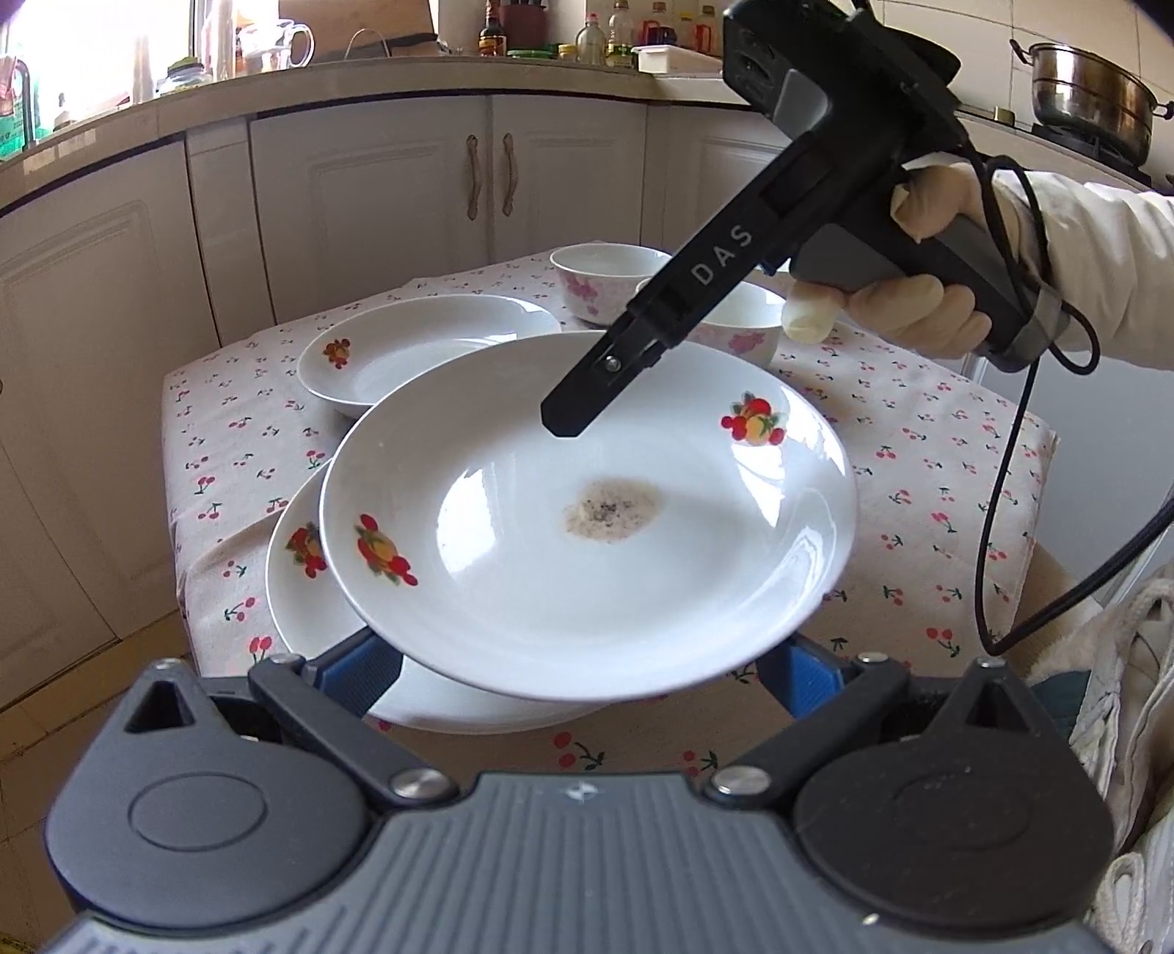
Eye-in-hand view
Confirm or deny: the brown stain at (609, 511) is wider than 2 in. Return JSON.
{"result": false}
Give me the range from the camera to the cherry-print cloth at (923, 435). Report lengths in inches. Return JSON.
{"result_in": 12.7}
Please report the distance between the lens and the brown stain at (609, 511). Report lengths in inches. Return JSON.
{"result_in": 7.3}
